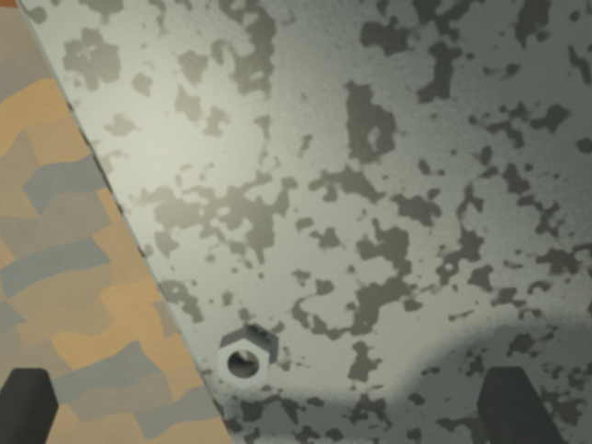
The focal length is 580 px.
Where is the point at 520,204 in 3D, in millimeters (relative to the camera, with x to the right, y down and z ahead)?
(53, -4, 138)

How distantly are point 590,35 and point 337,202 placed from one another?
65 mm

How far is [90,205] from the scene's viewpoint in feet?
2.84

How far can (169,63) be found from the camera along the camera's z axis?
13.0cm

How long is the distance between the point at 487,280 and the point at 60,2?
4.69 inches

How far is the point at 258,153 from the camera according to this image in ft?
0.45

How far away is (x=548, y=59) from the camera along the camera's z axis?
0.418 feet

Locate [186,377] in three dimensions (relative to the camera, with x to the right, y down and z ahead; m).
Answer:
(-0.183, 0.260, 0.954)

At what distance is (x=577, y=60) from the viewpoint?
0.13m

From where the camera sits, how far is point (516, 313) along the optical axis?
146 millimetres

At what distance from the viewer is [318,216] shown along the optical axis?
0.14 m

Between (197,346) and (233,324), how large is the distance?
0.47 inches

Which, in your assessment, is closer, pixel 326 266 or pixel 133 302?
pixel 326 266

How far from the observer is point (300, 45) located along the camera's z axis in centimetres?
12.8

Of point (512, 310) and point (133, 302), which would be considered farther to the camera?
point (133, 302)

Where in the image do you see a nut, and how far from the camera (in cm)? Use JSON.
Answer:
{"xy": [240, 369], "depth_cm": 15.0}

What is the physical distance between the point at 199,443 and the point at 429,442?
0.92 m
